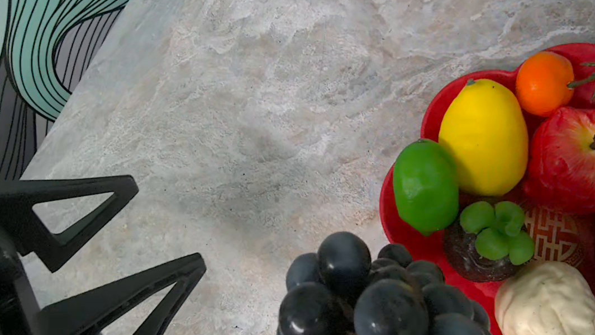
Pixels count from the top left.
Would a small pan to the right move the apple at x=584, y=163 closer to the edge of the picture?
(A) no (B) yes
A
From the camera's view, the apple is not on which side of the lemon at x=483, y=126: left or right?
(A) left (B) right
A
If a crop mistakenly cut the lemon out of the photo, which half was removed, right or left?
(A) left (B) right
B
